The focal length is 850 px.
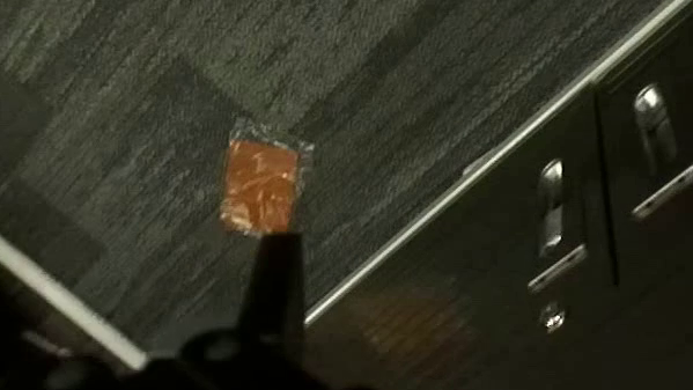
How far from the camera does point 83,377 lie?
0.11 m

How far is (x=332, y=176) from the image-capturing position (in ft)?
3.94

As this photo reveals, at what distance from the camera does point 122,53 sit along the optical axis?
3.896ft

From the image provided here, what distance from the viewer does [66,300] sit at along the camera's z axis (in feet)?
4.51

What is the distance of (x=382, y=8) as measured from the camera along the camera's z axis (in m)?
1.09

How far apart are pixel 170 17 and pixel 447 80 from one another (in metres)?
0.38

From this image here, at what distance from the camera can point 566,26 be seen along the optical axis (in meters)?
1.05

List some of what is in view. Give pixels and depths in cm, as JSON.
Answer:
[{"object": "orange packet", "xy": [262, 185], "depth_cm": 123.0}]

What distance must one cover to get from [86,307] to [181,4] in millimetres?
536

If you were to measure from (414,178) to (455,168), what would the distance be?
59mm

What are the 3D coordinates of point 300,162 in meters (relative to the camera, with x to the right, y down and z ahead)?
(-0.064, -0.045, 1.201)

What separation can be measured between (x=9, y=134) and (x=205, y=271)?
348 millimetres

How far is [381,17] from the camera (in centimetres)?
109.4

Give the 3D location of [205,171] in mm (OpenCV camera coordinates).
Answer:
(-202, -33, 1235)

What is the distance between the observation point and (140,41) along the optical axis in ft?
3.85
